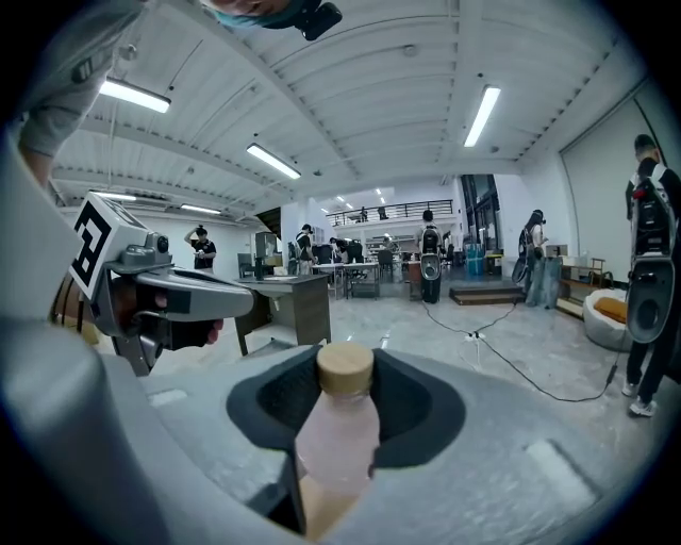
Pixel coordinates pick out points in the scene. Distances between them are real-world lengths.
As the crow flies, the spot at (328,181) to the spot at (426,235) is 10ft.
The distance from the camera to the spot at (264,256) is 17ft.
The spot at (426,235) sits 9ft from the camera.
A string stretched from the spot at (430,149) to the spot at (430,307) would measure 10ft.
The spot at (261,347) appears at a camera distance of 5ft.
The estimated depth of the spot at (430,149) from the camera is 9ft.
